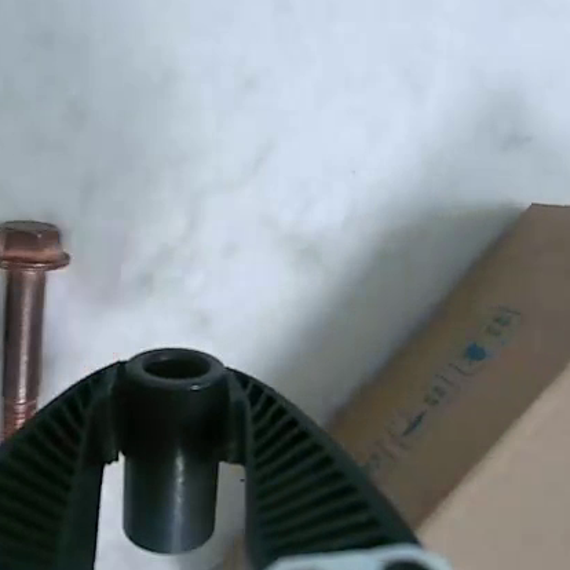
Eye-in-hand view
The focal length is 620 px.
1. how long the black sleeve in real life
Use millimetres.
41 millimetres
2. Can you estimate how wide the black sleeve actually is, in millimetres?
22 millimetres
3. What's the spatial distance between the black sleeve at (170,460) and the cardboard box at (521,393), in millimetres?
73 millimetres
